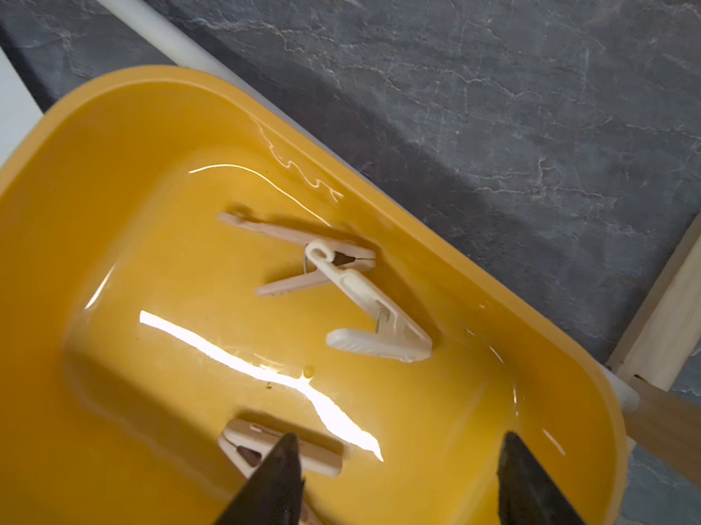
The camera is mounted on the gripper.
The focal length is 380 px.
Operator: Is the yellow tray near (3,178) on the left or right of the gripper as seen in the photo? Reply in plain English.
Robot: Relative to the end effector, the yellow tray near (3,178) falls on the left.
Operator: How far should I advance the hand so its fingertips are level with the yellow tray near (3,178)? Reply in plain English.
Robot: Ignoring sideways offset, the yellow tray near (3,178) is ahead of the fingertips along the approach axis by 5.5 centimeters.
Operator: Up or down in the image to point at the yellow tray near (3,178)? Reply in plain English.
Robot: As shown by the wrist cam, the gripper reaches the yellow tray near (3,178) in aim by moving up.
